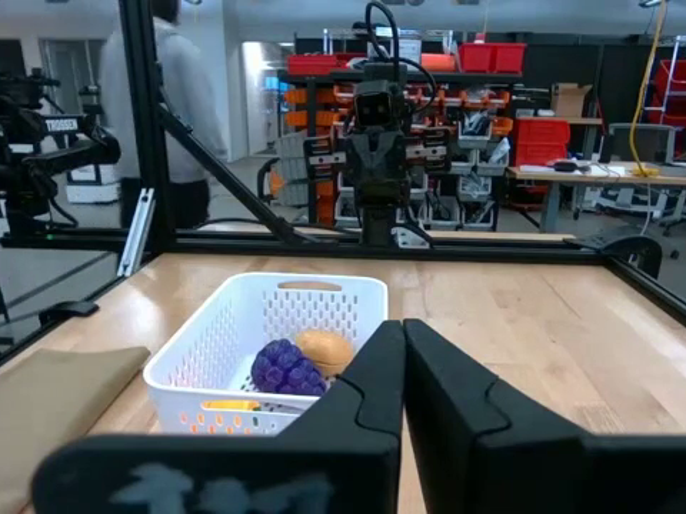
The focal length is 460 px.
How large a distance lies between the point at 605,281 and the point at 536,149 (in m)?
1.81

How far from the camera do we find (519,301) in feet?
1.93

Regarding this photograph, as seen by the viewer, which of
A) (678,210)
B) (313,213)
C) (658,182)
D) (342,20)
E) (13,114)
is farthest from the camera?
(342,20)

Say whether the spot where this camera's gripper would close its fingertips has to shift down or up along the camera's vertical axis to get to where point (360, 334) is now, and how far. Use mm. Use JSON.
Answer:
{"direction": "down", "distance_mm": 54}

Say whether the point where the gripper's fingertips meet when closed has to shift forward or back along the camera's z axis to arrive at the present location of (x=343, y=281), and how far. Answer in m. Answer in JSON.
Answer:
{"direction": "forward", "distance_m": 0.325}

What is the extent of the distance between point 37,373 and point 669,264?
140.38 inches

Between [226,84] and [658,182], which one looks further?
[226,84]

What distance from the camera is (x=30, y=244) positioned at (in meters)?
0.78

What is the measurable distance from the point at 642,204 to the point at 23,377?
3690mm

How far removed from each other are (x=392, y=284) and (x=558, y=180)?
174.6 centimetres

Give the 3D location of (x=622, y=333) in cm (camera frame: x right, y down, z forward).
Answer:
(31.4, 8.6, 50.9)

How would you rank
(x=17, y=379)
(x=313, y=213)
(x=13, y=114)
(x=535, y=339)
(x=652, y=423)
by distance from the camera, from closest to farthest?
1. (x=652, y=423)
2. (x=17, y=379)
3. (x=535, y=339)
4. (x=13, y=114)
5. (x=313, y=213)

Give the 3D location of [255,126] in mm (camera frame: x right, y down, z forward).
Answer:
(-912, -1362, 4851)

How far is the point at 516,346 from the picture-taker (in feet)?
1.58

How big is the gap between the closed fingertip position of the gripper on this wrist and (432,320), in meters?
0.44

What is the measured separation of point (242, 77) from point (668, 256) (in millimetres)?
4051

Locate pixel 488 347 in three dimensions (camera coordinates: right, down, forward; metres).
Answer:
(0.152, 0.095, 0.479)

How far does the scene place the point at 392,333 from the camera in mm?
94

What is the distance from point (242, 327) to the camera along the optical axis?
1.443ft

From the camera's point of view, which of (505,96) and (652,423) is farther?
(505,96)

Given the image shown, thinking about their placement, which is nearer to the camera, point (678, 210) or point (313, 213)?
point (313, 213)

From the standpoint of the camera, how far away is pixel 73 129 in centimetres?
86.1

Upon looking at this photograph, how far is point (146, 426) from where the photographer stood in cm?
36.4

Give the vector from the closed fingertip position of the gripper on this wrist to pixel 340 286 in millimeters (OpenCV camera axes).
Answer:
(-15, 9, 326)

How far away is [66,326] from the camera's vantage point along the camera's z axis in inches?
20.49

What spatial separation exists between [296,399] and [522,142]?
226.7 centimetres

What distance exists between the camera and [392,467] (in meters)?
0.04
